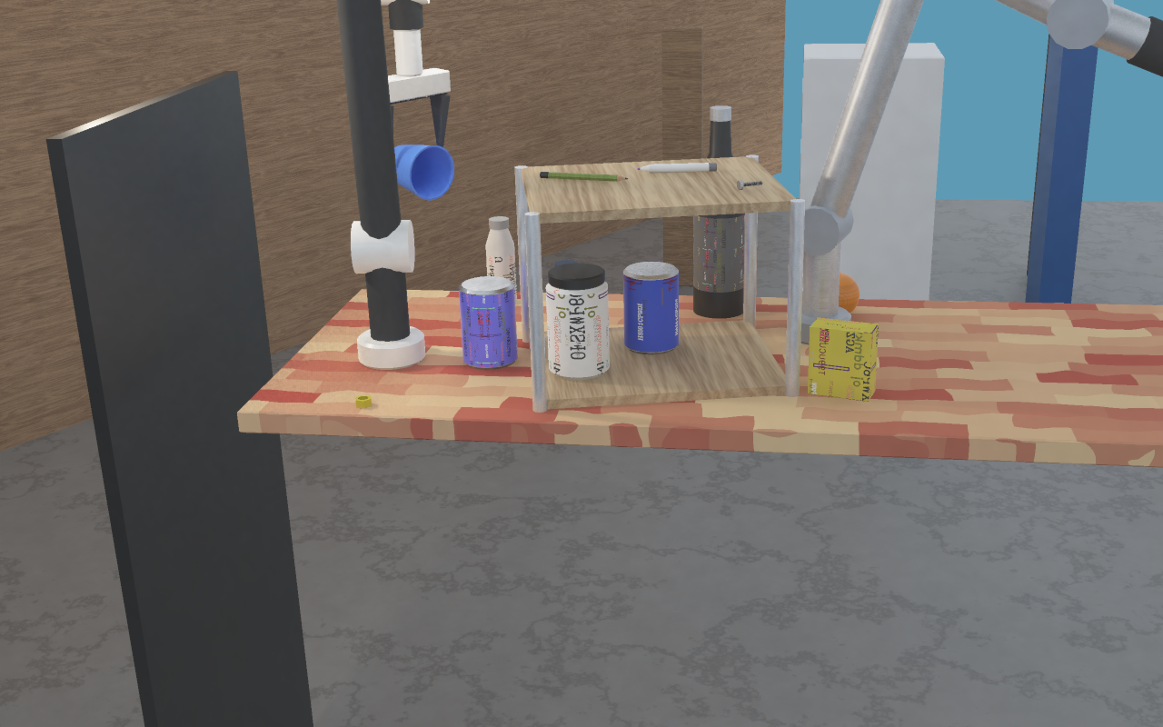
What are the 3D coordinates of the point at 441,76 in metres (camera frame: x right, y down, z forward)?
(-0.224, -0.458, 2.151)

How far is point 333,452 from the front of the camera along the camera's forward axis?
372.2 centimetres

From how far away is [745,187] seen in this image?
1.67 m

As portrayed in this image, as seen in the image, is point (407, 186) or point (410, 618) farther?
point (410, 618)

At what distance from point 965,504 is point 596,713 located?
4.061ft

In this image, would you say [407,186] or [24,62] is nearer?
[407,186]

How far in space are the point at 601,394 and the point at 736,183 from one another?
1.038 feet

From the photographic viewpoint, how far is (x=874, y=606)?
9.463 ft

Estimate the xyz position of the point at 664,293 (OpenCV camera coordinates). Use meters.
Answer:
(0.109, -0.091, 1.768)

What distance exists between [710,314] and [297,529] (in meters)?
1.66

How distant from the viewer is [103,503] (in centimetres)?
345.7

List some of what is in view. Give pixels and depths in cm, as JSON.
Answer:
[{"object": "jar", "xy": [578, 321], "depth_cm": 168.3}, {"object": "cup", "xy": [424, 170], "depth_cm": 222.8}]

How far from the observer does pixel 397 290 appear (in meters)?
1.79

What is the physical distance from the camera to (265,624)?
7.372 ft

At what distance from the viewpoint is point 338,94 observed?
4479 millimetres

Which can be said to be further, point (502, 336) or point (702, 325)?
point (702, 325)

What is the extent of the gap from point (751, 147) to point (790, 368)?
5.04 meters

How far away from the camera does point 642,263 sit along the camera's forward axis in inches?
71.30
